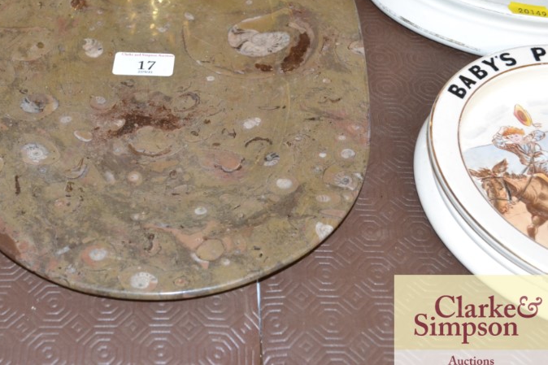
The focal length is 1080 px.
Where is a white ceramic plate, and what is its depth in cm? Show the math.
Location: (496, 149)
Opposite edges: (488, 57), (506, 255)
Size in the image = sqrt((506 - 488)^2 + (255 - 57)^2) = 199 px
Actual size ≈ 12.0 cm
Depth = focal length * actual size / size in the image = 1080 * 12.0 / 199 = 65.1 cm
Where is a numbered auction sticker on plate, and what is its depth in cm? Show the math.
Location: (143, 63)
Opposite edges: (113, 63), (172, 64)
Size in the image = sqrt((172 - 113)^2 + (64 - 63)^2) = 59 px
Actual size ≈ 3.8 cm
Depth = focal length * actual size / size in the image = 1080 * 3.8 / 59 = 69.6 cm
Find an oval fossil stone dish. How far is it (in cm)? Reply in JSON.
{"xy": [167, 105], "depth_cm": 67.4}
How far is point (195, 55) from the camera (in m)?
0.698
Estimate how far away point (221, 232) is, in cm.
60.9
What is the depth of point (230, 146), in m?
0.651
